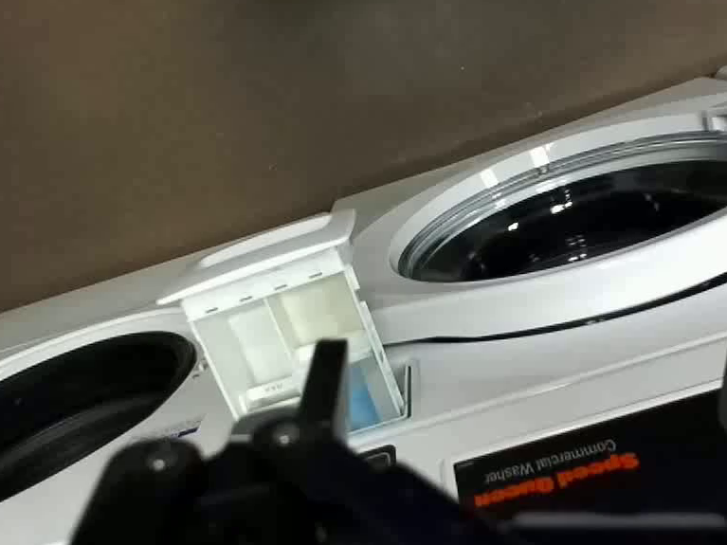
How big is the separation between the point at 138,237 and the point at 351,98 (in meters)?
0.470

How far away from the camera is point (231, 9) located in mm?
1187

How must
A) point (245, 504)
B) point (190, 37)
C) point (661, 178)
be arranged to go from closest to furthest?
point (245, 504) < point (661, 178) < point (190, 37)

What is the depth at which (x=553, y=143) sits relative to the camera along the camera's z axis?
90.8cm

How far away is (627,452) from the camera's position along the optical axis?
1.264 feet

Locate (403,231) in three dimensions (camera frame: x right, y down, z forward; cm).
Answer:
(4.8, -4.9, 82.9)

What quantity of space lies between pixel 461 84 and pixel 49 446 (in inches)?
33.20

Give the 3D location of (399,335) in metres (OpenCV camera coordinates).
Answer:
(0.031, 0.052, 0.580)

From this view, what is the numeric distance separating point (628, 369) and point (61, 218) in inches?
44.56

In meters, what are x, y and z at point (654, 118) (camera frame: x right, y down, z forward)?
(0.353, -0.186, 0.829)

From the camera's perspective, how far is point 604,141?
0.877m

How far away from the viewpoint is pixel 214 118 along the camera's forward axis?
124.4 cm

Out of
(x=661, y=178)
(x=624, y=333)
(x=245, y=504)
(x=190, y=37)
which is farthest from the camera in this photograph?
(x=190, y=37)

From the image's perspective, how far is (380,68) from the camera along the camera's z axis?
120.6cm

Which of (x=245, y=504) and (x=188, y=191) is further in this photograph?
(x=188, y=191)

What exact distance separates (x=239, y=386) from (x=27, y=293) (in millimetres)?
983

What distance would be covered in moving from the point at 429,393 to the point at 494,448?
3.63 inches

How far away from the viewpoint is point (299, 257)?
46.9cm

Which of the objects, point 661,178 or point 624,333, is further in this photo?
point 661,178

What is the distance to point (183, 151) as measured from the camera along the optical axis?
1.264m

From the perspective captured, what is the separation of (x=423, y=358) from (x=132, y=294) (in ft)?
2.531

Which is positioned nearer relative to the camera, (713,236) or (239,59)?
(713,236)

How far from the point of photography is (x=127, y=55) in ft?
3.993
